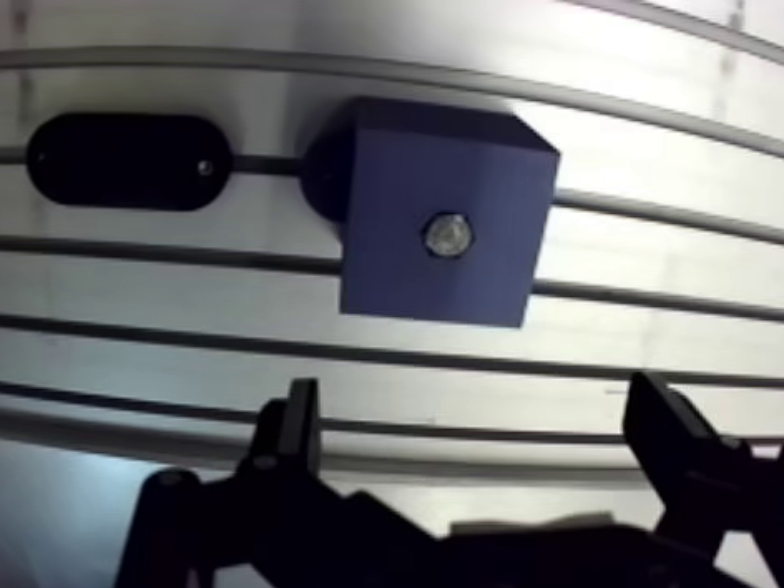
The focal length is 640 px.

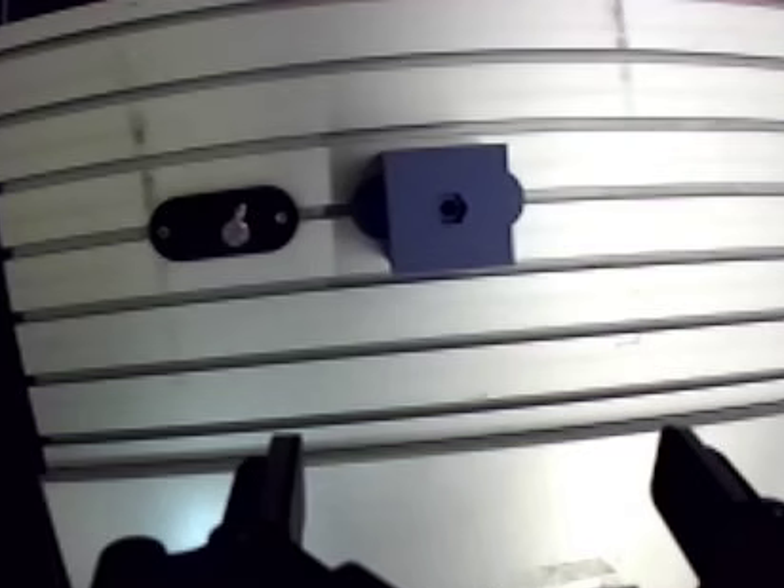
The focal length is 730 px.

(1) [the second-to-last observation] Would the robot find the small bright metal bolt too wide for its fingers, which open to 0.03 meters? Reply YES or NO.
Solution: NO
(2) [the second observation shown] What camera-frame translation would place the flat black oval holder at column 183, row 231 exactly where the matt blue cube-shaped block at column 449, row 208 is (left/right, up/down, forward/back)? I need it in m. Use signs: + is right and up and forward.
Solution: 0.174, 0.003, -0.051
